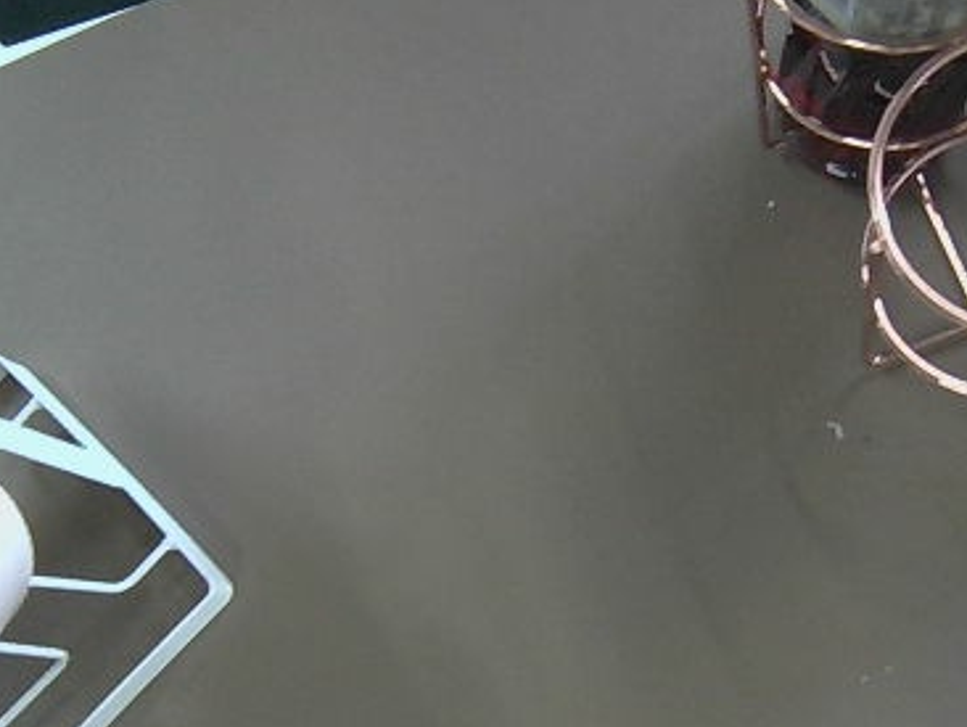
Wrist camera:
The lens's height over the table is 16.6 inches.
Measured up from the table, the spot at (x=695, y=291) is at 0.0 inches.
